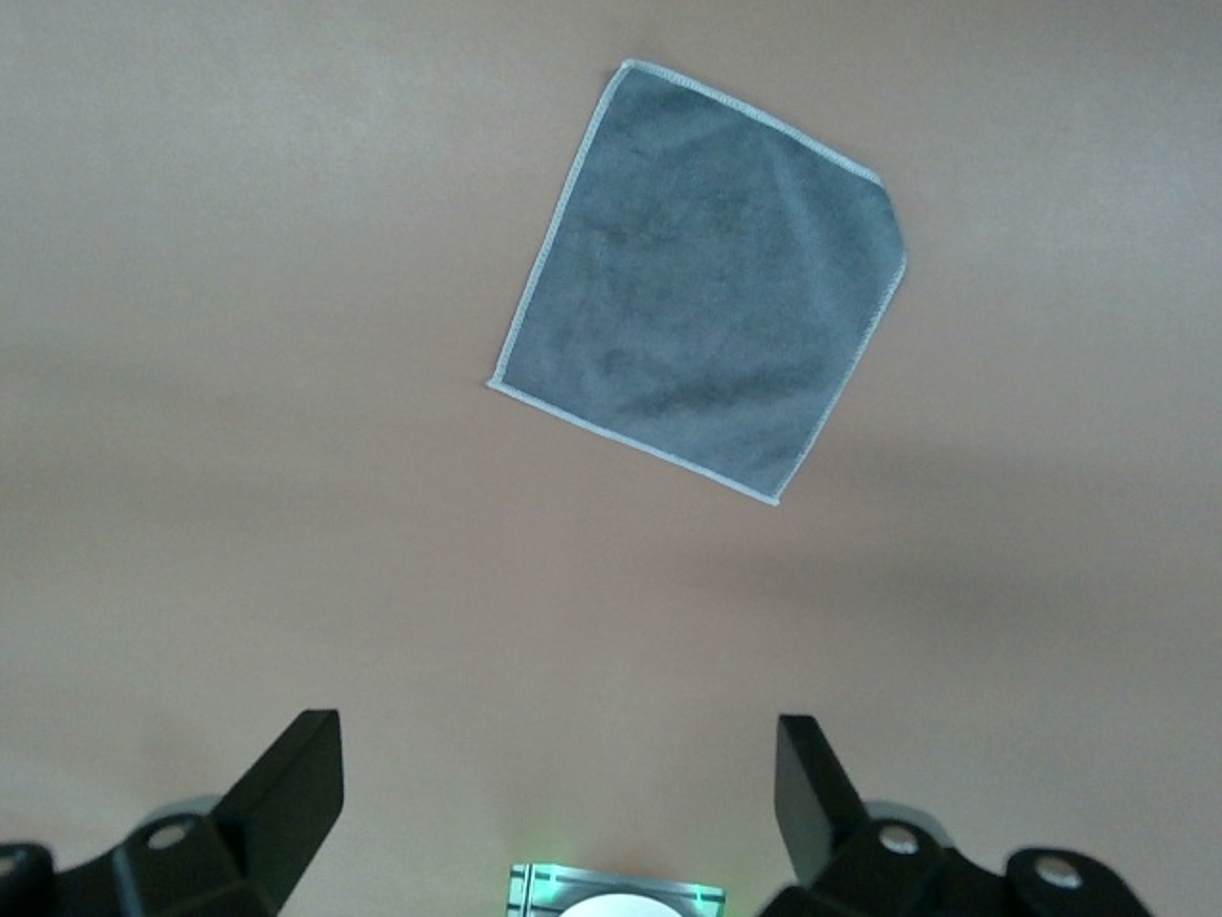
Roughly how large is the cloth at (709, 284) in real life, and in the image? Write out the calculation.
True size ≈ 23.9 cm
Opposite edges: (640, 447), (778, 123)
Size in the image = √((778 - 640)² + (447 - 123)²) = 352 px
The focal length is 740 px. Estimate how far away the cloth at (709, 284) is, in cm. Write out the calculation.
Depth = focal length · true size / size in the image = 740 · 23.9 / 352 = 50.2 cm
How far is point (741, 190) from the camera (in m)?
0.498
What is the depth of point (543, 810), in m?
0.640
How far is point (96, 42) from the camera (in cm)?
48.5
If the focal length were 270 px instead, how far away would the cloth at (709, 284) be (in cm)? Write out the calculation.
Depth = focal length · true size / size in the image = 270 · 23.9 / 352 = 18.3 cm
